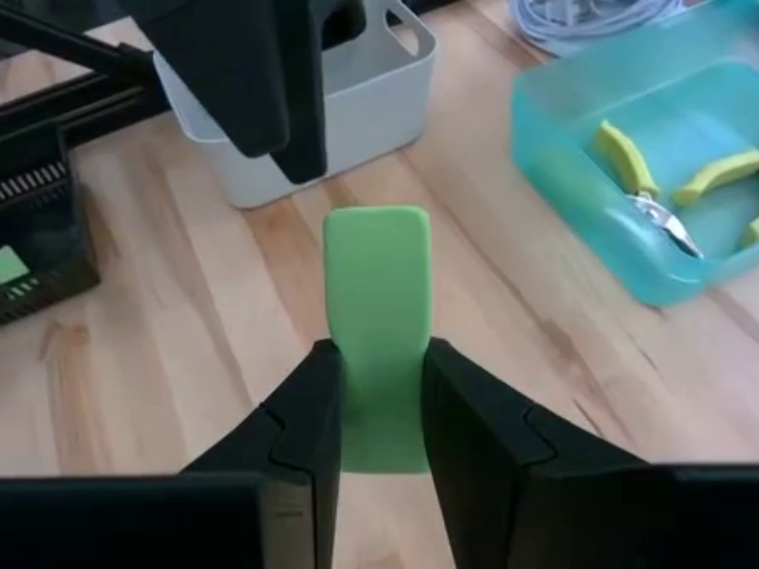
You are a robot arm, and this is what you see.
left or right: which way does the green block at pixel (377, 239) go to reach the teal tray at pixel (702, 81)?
right
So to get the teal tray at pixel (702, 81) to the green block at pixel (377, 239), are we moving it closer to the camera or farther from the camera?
closer
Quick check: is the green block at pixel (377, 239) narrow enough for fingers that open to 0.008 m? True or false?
false
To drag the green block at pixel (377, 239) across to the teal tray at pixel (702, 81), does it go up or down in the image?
up
